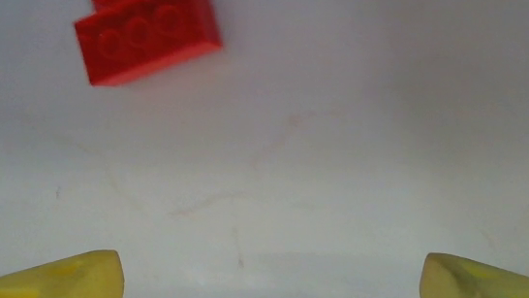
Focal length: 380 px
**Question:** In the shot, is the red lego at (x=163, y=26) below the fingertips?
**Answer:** No

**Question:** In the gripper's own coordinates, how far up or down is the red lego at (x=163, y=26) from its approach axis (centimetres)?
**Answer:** 3.9 centimeters up

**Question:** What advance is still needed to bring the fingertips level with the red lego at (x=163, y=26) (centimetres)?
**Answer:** Approx. 10.1 centimeters

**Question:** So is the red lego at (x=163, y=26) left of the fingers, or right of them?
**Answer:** Left

